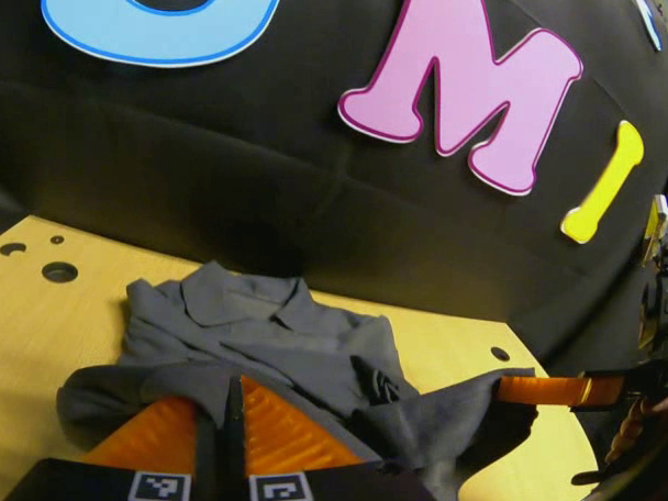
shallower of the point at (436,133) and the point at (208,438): point at (208,438)
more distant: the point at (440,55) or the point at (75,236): point at (75,236)
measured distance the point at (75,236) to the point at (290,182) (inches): 15
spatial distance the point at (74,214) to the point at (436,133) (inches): 22
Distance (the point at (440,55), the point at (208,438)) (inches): 18
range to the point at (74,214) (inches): 17
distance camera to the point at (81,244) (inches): 18
